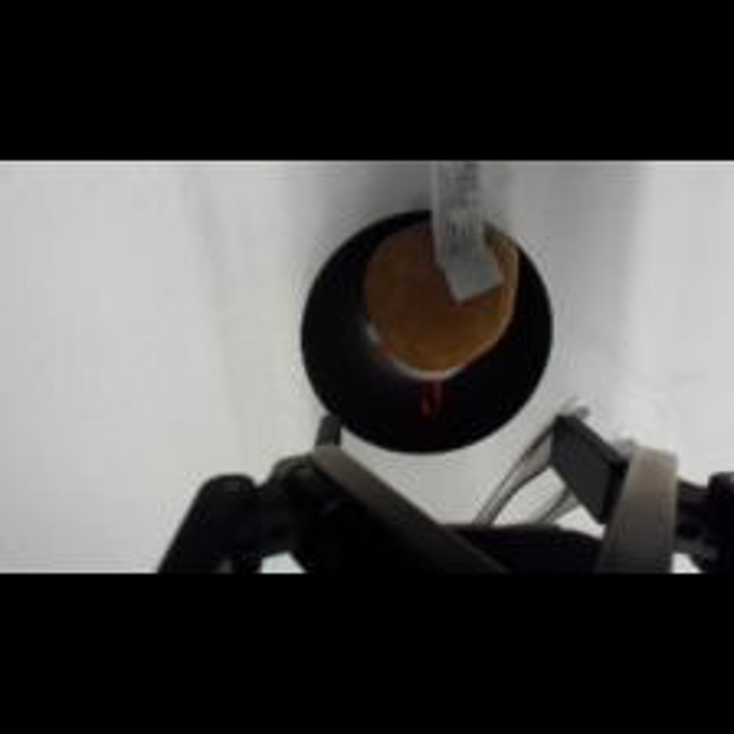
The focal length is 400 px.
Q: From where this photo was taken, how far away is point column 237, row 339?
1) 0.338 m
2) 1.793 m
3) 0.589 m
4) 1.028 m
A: 1
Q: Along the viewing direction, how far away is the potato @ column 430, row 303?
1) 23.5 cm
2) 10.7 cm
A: 1
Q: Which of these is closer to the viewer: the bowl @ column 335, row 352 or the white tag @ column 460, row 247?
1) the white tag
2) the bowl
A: 1
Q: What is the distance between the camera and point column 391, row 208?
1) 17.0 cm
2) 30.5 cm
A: 2
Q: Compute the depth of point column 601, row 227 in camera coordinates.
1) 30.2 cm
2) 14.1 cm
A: 1
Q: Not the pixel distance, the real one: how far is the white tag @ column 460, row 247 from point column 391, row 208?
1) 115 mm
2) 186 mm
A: 1
